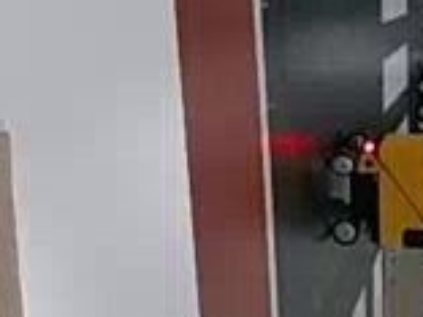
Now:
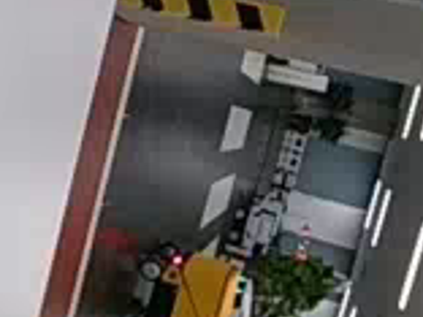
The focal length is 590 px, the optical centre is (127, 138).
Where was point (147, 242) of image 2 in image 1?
[330, 137]
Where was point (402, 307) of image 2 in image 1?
out of view
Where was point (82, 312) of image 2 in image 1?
[280, 226]
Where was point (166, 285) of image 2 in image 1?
[364, 176]
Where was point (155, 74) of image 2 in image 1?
out of view
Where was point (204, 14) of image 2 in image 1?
out of view
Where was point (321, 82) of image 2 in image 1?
out of view
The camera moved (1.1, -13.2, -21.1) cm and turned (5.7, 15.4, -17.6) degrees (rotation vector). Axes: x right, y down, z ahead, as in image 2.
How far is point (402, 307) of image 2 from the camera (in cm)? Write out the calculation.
Same point in image 1: out of view, so can't triangulate
Estimated depth ~ 825.2 cm
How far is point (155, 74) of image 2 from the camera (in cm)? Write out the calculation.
Same point in image 1: out of view, so can't triangulate
Estimated depth ~ 372.3 cm
